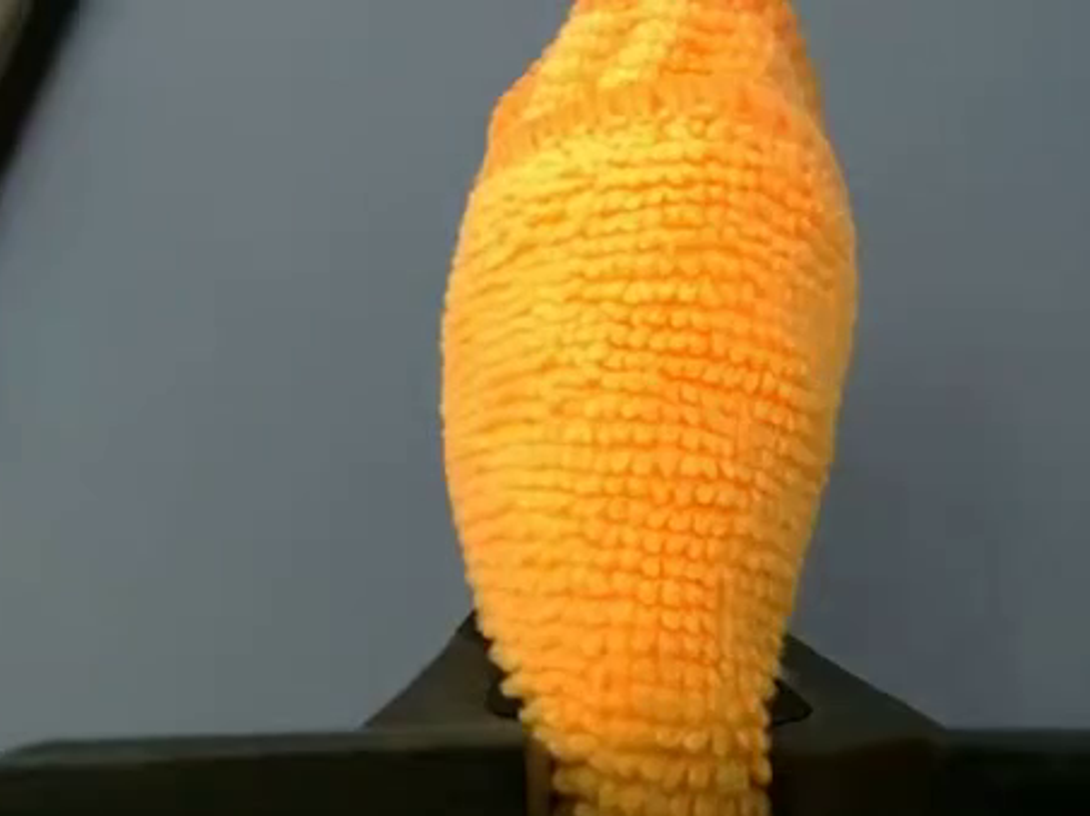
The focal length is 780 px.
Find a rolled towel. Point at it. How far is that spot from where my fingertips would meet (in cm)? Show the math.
Where the fingertips would meet: at (601, 576), depth ≈ 11.0 cm
Rolled towel: at (655, 732), depth ≈ 5.9 cm
Forward = object depth - fingertip depth = 5.9 - 11.0 = -5.1 cm
Right of the fingertips ≈ 0.0 cm
Down from the fingertips ≈ 0.3 cm
Distance = sqrt(forward^2 + right^2 + down^2) = sqrt((-5.1)^2 + 0.0^2 + 0.3^2) = 5.1 cm
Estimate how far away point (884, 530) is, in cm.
13.9
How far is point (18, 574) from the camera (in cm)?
21.7
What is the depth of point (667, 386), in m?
0.06
